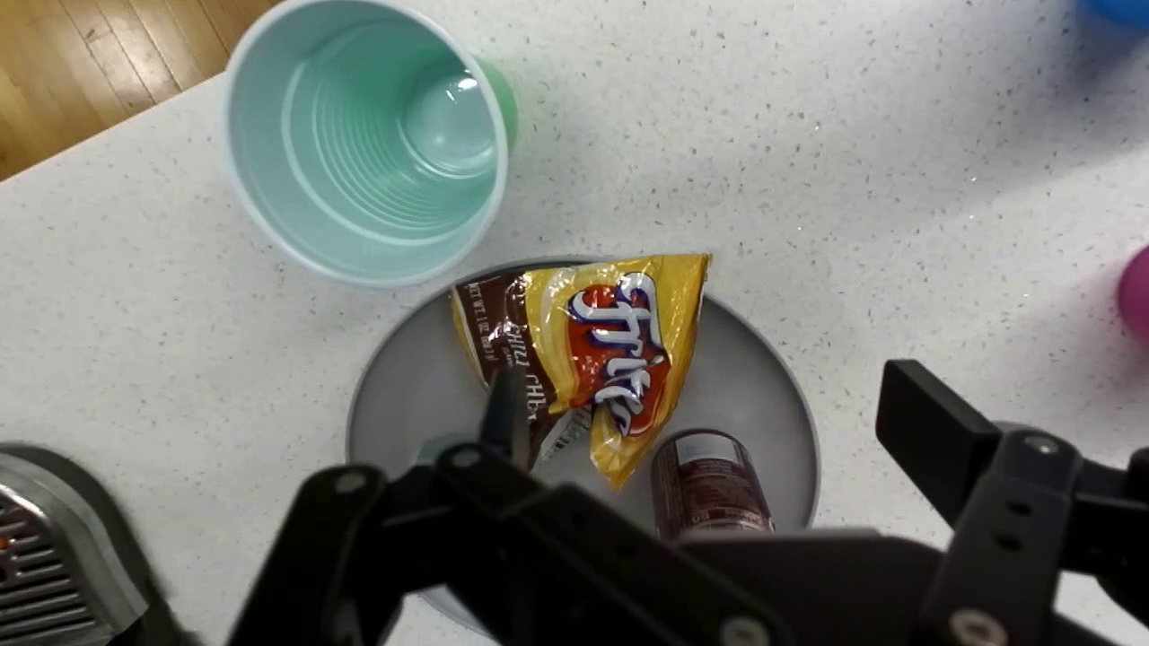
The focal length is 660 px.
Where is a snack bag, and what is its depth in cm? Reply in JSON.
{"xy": [592, 324], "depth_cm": 31.9}
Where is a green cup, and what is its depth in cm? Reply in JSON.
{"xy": [372, 117], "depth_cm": 28.8}
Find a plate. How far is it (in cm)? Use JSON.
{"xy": [420, 396], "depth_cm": 37.0}
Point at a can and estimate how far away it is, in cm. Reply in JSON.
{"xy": [704, 478], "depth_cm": 31.7}
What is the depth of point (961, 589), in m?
0.073
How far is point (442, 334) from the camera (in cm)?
35.1
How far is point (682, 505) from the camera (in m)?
0.309
